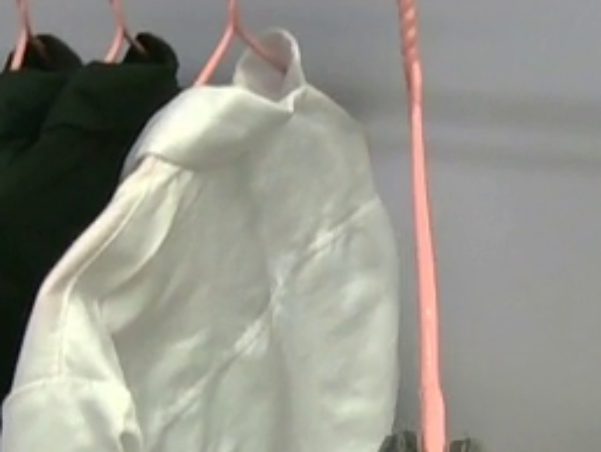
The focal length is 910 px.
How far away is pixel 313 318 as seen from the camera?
599 millimetres

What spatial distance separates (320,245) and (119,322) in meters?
0.237

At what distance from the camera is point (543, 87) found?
642 millimetres

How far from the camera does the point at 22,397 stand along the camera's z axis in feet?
1.093

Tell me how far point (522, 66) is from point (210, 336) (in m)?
0.320

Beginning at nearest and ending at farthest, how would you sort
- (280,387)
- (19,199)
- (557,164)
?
1. (19,199)
2. (280,387)
3. (557,164)

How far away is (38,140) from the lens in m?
0.447

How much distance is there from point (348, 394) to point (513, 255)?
169 mm

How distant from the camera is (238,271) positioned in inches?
18.88

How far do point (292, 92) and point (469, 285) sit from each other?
28.3 centimetres

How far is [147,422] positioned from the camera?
41.6cm

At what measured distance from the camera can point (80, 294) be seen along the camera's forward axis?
0.361m

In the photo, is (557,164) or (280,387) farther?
(557,164)

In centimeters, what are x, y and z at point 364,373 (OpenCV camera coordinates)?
(4.5, 10.4, 63.4)

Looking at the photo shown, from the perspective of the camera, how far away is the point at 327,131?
61.6 centimetres

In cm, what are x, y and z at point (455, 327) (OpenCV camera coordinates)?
(12.3, 8.0, 71.0)

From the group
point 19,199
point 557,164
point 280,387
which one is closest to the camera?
point 19,199

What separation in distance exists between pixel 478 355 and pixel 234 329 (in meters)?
0.293

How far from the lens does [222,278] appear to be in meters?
0.464

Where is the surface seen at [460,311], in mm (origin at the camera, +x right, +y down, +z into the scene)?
(125, 66, 704)

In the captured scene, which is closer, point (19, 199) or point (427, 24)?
point (19, 199)

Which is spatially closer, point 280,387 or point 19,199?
point 19,199

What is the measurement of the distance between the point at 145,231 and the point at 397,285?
303 mm
